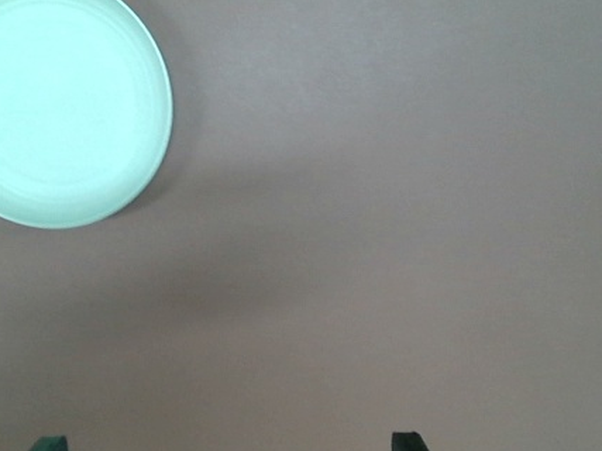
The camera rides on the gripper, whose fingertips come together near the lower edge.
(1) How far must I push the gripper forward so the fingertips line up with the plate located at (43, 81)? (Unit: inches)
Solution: 14.2 inches more.
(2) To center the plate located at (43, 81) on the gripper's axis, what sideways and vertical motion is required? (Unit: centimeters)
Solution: Move 19.2 centimeters to the left and 17.0 centimeters up.
